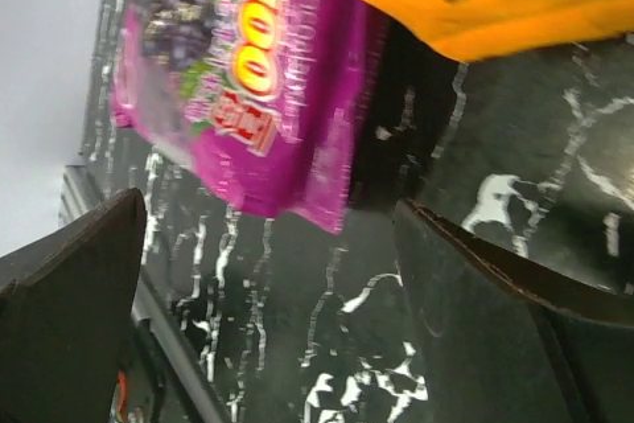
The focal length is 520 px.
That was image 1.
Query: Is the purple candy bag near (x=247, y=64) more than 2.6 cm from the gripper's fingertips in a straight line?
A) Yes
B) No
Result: A
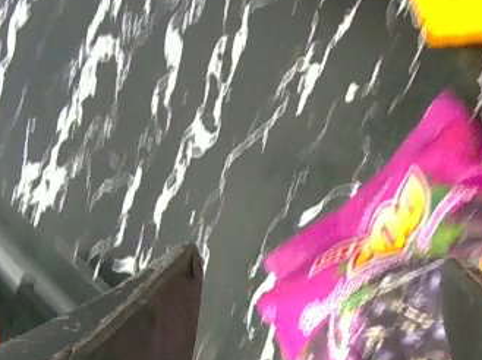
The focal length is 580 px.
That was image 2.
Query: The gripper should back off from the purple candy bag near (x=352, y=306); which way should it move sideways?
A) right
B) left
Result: B
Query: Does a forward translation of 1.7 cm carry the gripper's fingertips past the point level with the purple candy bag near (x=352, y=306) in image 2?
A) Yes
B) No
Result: B
